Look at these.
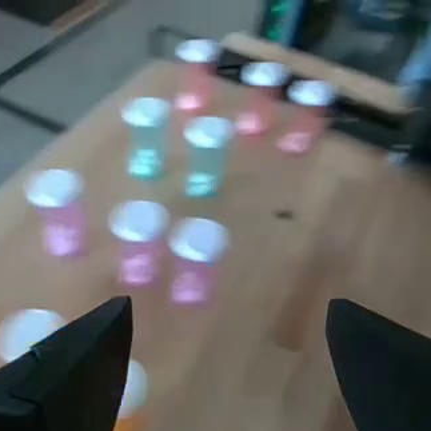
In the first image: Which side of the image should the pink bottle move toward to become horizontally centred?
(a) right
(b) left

(a)

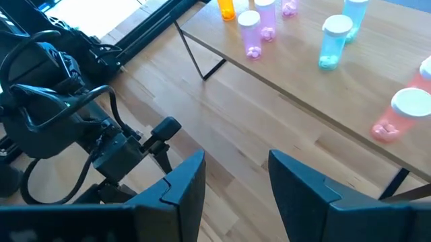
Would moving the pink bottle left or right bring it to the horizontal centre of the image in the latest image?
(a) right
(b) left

(b)

